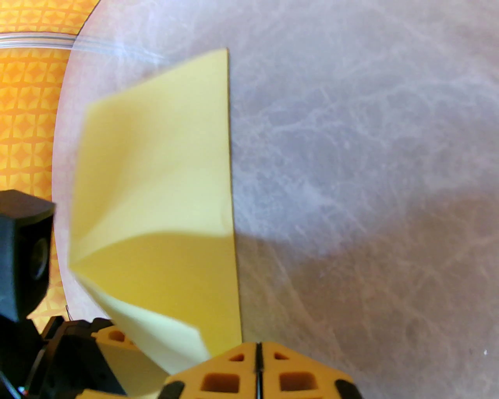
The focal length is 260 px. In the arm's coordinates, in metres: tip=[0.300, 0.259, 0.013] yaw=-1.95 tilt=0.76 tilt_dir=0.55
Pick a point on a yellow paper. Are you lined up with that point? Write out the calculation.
Yellow paper: pixel (153, 254)
Going straight down, the gripper lands at: (273, 335)
Error right in the image ≈ -0.063 m
Error up in the image ≈ 0.028 m
Image right, in the arm's axes = (cos(yaw), sin(yaw)) = (cos(-1.95), sin(-1.95)) = (-0.370, -0.929)
Image up, in the arm's axes = (-sin(yaw), cos(yaw)) = (0.929, -0.370)
Move = error right × image right + error up × image up = -0.063 × (-0.370, -0.929) + 0.028 × (0.929, -0.370) = (0.049, 0.048) m
Goal = tip + move = (0.300, 0.259) + (0.049, 0.048) = (0.349, 0.307) m
Distance to move = √(0.049² + 0.048²) = 0.069 m
Lined up (within 0.02 m)? 0.069 ≥ 0.02, so no
